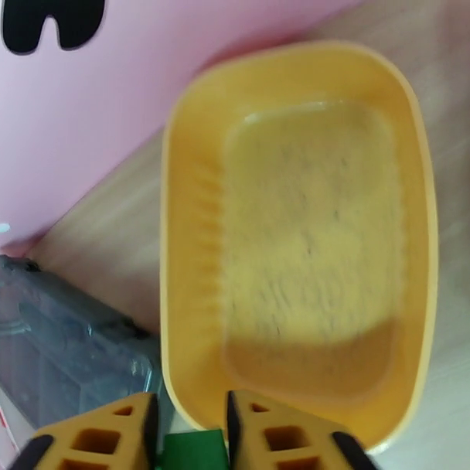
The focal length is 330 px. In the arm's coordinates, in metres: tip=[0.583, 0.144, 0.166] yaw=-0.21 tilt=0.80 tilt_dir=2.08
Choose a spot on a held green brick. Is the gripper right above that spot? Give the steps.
Held green brick: pixel (192, 453)
Spot straight below the gripper: (309, 328)
Error right in the picture ≈ 0.008 m (measured parallel to the ground, though from here the point appears left of the landing spot)
Error up in the picture ≈ -0.009 m
Picture right, in the arm's axes = (cos(yaw), sin(yaw)) = (cos(-0.21), sin(-0.21)) = (0.978, -0.208)
Picture up, in the arm's axes = (-sin(yaw), cos(yaw)) = (0.208, 0.978)
Move = error right * picture right + error up * picture up = 0.008 * (0.978, -0.208) + (-0.009) * (0.208, 0.978) = (0.006, -0.010) m
Goal = tip + move = (0.583, 0.144) + (0.006, -0.010) = (0.589, 0.134) m
Length of the move = sqrt(0.006^2 + (-0.010)^2) = 0.012 m
Lined up (within 0.02 m)? 0.012 < 0.02, so yes
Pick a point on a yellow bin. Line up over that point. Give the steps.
Yellow bin: pixel (301, 256)
Spot straight below the gripper: (309, 328)
Error right in the picture ≈ -0.006 m
Error up in the picture ≈ 0.052 m
Picture right, in the arm's axes = (cos(yaw), sin(yaw)) = (cos(-0.21), sin(-0.21)) = (0.978, -0.208)
Picture up, in the arm's axes = (-sin(yaw), cos(yaw)) = (0.208, 0.978)
Move = error right * picture right + error up * picture up = -0.006 * (0.978, -0.208) + 0.052 * (0.208, 0.978) = (0.005, 0.052) m
Goal = tip + move = (0.583, 0.144) + (0.005, 0.052) = (0.588, 0.196) m
Length of the move = sqrt(0.005^2 + 0.052^2) = 0.052 m
Lined up before moving (within 0.02 m)? 0.052 >= 0.02, so no
